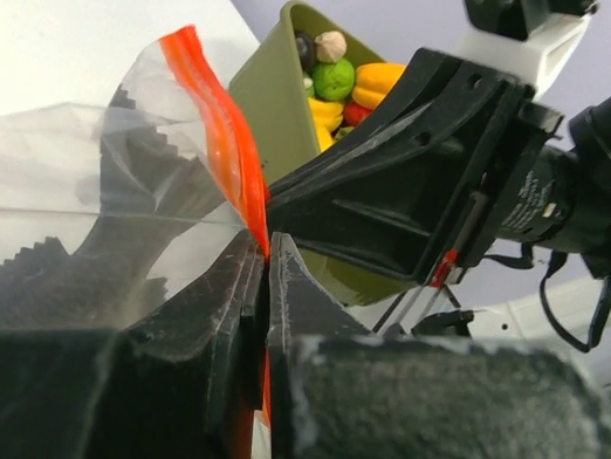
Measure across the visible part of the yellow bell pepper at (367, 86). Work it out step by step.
True size ~ 7.1 cm
Edges: (355, 102), (386, 63)
Size in the image = sqrt((386 - 355)**2 + (102 - 63)**2) = 50 px
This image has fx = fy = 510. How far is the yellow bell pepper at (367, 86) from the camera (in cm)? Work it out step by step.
Depth = focal length * true size / size in the image = 510 * 7.1 / 50 = 72.4 cm
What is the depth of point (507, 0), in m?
0.216
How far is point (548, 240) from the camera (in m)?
0.258
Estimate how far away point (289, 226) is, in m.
0.214
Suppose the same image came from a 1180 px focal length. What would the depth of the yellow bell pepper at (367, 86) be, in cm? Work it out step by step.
Depth = focal length * true size / size in the image = 1180 * 7.1 / 50 = 167.6 cm
